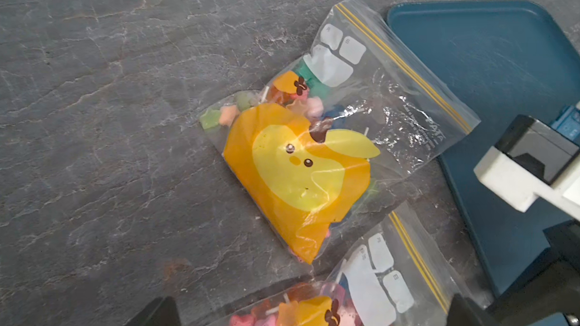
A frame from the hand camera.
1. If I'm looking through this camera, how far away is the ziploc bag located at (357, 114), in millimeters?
289 millimeters
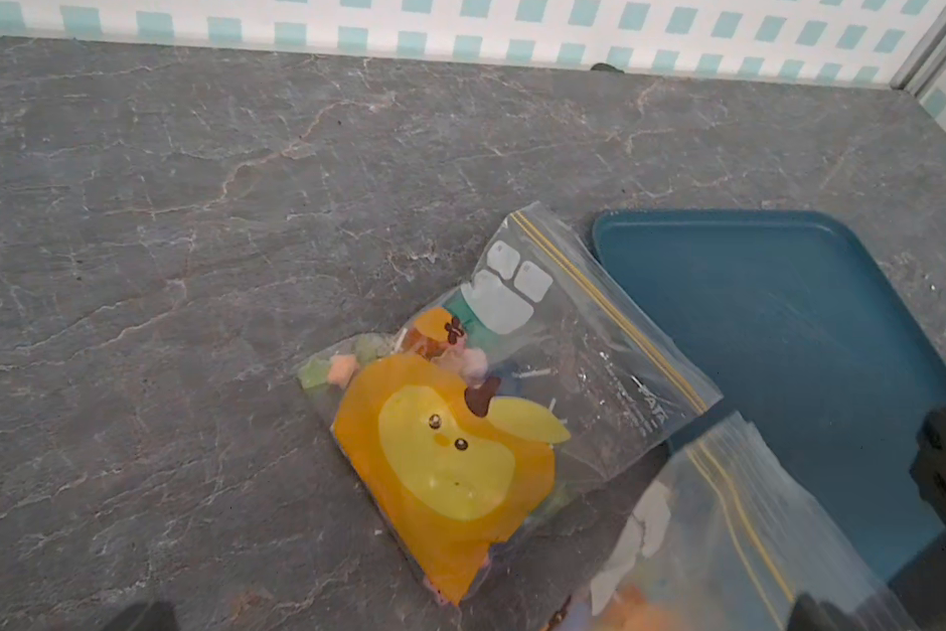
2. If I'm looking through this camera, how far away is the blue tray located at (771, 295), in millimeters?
562 millimeters
